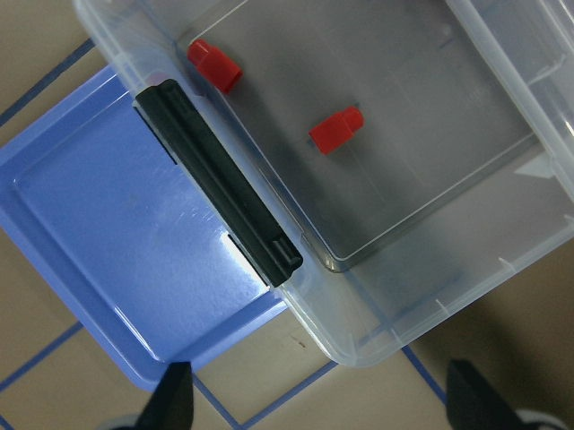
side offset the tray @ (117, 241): left: 0.219 m
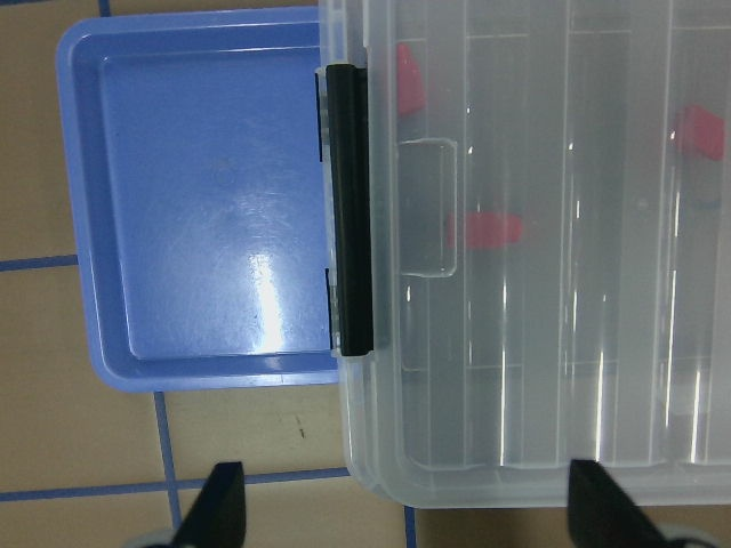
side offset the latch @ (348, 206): left: 0.024 m
